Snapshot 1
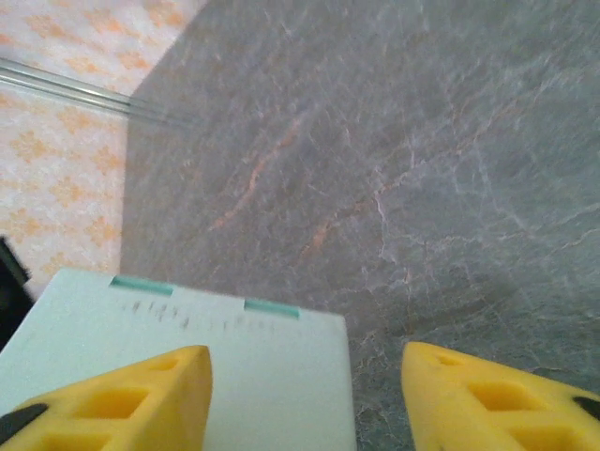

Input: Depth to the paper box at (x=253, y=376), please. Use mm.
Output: ~104 millimetres
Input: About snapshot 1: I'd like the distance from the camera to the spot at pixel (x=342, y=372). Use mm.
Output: ~113 millimetres
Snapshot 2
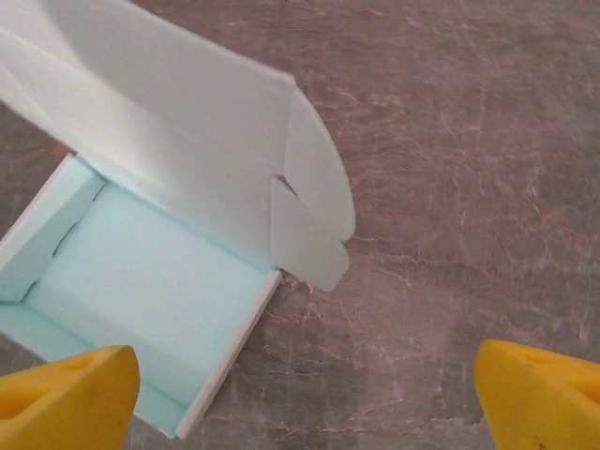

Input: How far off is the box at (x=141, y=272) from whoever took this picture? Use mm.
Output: ~249 millimetres
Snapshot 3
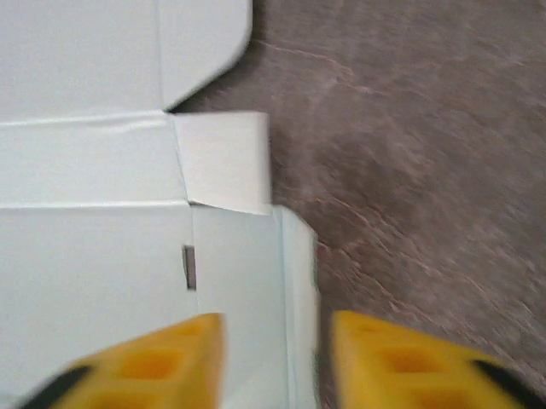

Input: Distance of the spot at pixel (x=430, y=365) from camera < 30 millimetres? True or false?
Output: false
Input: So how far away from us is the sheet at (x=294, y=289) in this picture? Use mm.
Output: ~139 millimetres
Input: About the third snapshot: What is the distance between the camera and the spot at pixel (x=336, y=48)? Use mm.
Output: ~125 millimetres
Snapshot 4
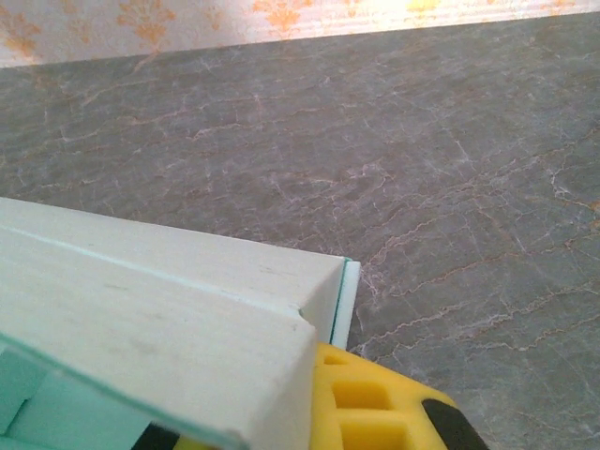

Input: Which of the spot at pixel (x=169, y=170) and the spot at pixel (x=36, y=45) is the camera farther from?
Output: the spot at pixel (x=36, y=45)
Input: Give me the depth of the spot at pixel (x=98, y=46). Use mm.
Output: ~397 millimetres
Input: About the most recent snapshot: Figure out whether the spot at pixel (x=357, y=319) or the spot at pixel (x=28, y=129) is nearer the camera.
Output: the spot at pixel (x=357, y=319)
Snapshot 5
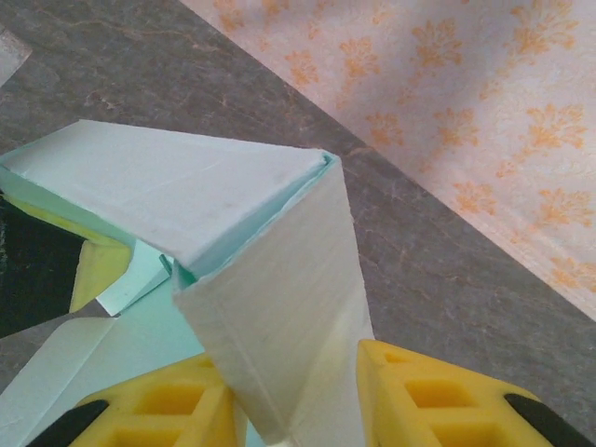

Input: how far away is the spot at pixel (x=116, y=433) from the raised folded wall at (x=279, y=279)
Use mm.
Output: ~38 millimetres
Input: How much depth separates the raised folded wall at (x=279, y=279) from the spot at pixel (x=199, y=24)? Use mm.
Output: ~476 millimetres
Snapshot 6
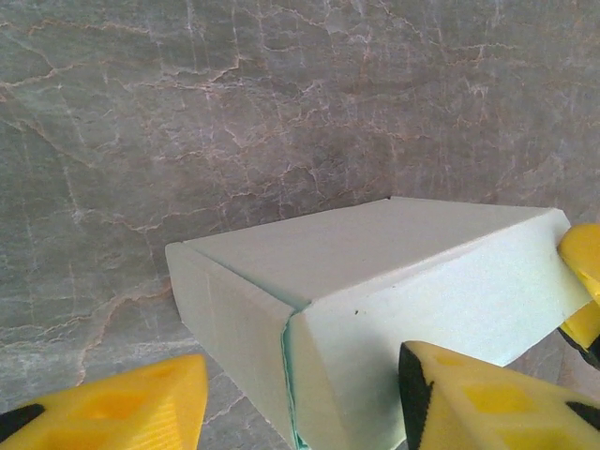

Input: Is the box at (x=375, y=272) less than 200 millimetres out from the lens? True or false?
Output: true
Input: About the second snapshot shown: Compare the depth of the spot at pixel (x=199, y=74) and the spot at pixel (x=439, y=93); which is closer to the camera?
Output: the spot at pixel (x=199, y=74)
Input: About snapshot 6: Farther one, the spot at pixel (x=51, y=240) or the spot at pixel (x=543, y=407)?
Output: the spot at pixel (x=51, y=240)
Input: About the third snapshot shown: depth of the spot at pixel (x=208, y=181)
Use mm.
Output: ~138 millimetres
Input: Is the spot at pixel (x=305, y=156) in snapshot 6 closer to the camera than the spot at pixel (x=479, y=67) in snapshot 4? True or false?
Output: true
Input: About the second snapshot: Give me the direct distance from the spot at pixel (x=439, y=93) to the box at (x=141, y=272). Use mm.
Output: ~261 millimetres
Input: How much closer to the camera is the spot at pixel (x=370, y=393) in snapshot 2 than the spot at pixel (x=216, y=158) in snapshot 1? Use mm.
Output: 201 millimetres
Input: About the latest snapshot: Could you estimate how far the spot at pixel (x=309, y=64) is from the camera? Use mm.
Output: ~198 millimetres
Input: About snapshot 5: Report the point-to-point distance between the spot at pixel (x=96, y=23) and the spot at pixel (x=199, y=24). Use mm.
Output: ~142 millimetres
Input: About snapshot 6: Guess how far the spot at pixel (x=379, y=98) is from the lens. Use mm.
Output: ~232 millimetres
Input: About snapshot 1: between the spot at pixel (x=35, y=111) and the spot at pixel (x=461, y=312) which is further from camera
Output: the spot at pixel (x=35, y=111)
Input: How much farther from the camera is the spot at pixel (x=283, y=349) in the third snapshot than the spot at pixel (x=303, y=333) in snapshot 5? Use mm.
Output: 57 millimetres
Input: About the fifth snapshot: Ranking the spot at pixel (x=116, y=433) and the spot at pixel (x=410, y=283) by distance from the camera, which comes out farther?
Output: the spot at pixel (x=410, y=283)
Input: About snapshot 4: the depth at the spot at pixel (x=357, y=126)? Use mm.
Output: ~292 millimetres
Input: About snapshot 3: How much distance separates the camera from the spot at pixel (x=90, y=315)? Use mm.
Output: ~163 millimetres
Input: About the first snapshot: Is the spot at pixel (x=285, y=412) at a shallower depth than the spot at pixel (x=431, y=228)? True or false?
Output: true
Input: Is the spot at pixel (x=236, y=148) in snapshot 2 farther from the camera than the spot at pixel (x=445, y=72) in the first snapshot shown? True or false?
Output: false
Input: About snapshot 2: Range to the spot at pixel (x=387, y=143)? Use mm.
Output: ~277 millimetres
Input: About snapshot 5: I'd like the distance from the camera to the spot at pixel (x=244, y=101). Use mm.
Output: ~494 millimetres
